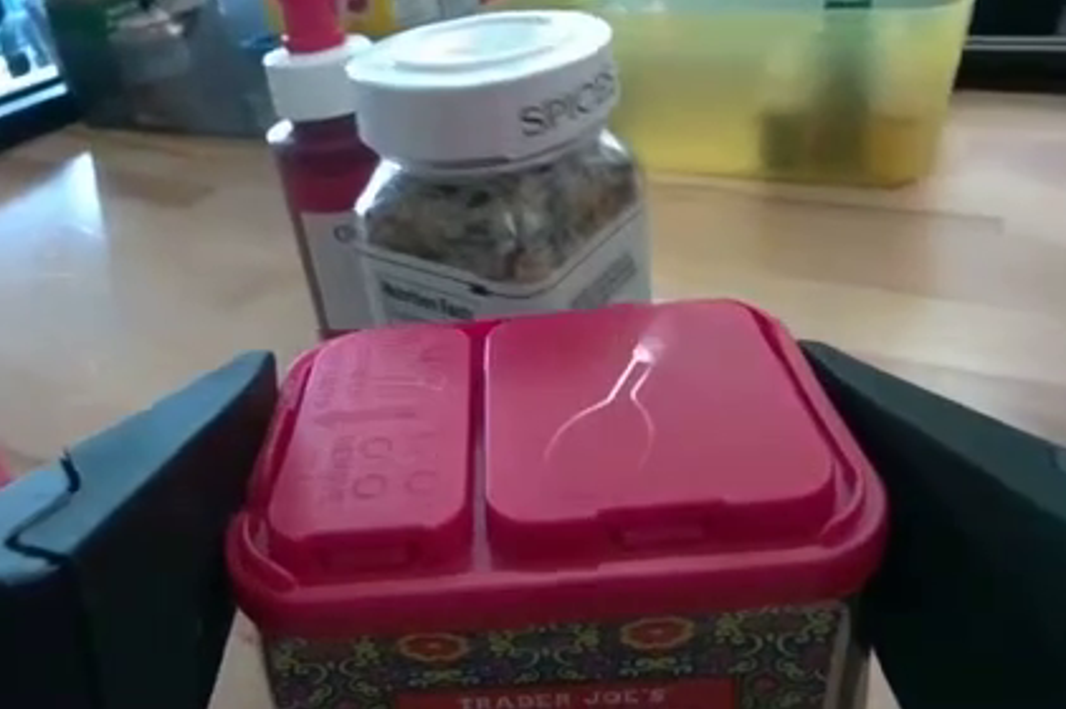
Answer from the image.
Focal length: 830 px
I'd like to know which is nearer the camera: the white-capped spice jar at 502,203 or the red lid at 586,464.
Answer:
the red lid
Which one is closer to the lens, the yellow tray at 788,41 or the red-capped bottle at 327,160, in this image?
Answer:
the red-capped bottle
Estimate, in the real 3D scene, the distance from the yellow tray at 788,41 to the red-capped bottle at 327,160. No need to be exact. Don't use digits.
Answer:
eighteen centimetres
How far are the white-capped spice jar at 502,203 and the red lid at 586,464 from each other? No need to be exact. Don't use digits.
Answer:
six centimetres
